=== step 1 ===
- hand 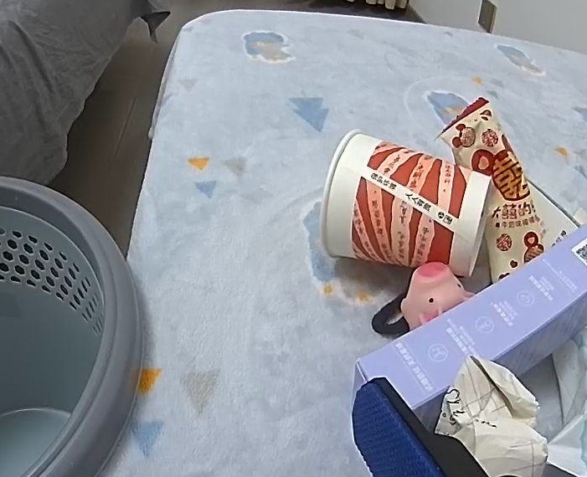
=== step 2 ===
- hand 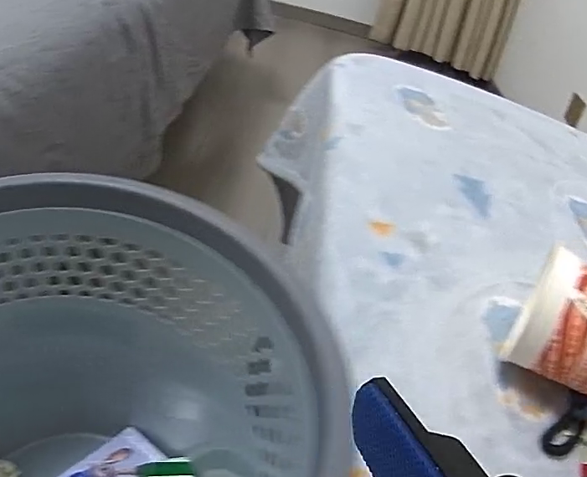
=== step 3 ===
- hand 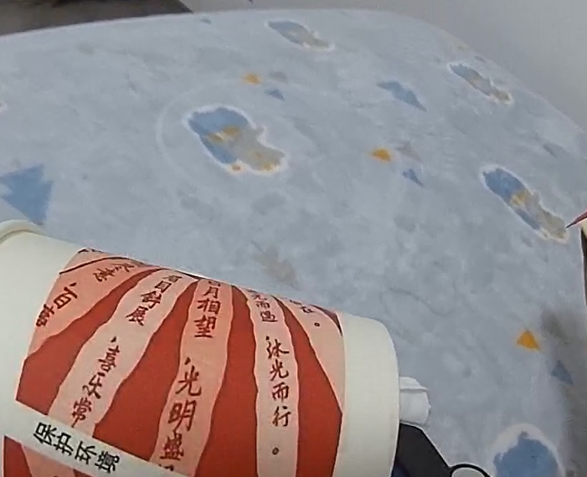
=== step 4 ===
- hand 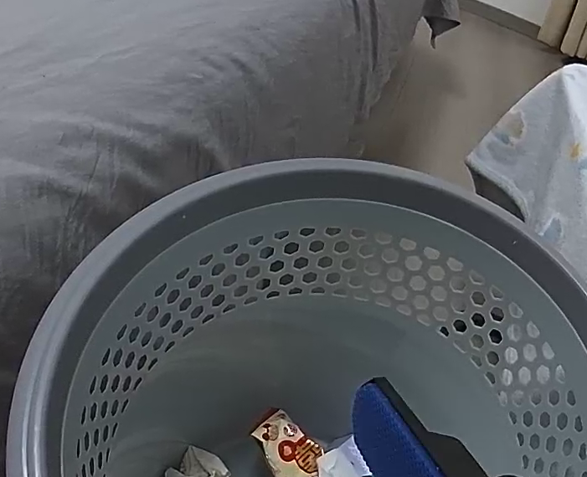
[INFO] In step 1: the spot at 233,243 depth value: 31 centimeters.
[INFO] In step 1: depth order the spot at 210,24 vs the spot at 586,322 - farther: The spot at 210,24.
